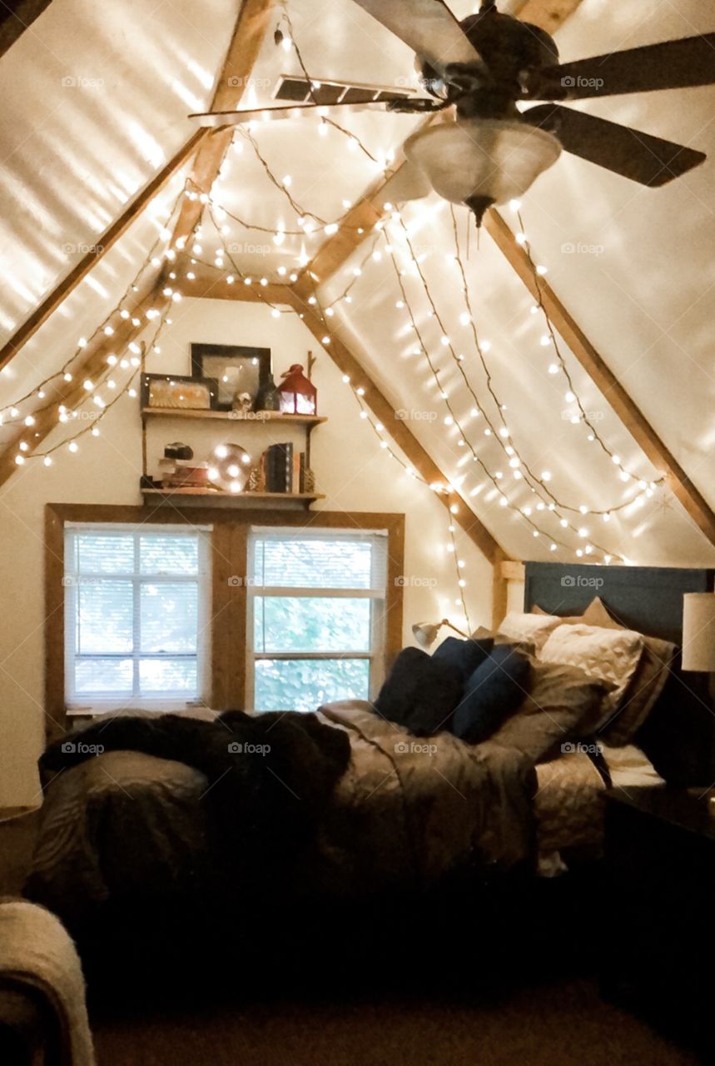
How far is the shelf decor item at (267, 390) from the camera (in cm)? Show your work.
Endpoints: (269, 374), (269, 411)
Physical size ≈ 21.1 cm
Size in pixels = 411 - 374 = 37 px
Focal length ≈ 820 px
Distance = focal length · physical size / size in pixels = 820 · 21.1 / 37 = 467.6 cm
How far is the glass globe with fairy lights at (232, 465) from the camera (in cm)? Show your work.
Endpoints: (229, 443), (229, 493)
Physical size ≈ 28.7 cm
Size in pixels = 493 - 443 = 50 px
Distance = focal length · physical size / size in pixels = 820 · 28.7 / 50 = 470.7 cm
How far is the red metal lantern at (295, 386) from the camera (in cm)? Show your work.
Endpoints: (297, 363), (297, 414)
Physical size ≈ 29.4 cm
Size in pixels = 414 - 363 = 51 px
Distance = focal length · physical size / size in pixels = 820 · 29.4 / 51 = 472.7 cm
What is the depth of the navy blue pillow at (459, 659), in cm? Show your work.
Endpoints: (492, 639), (461, 678)
Physical size ≈ 22.0 cm
Size in pixels = √((492 - 461)² + (678 - 639)²) = 50 px
Distance = focal length · physical size / size in pixels = 820 · 22.0 / 50 = 360.8 cm
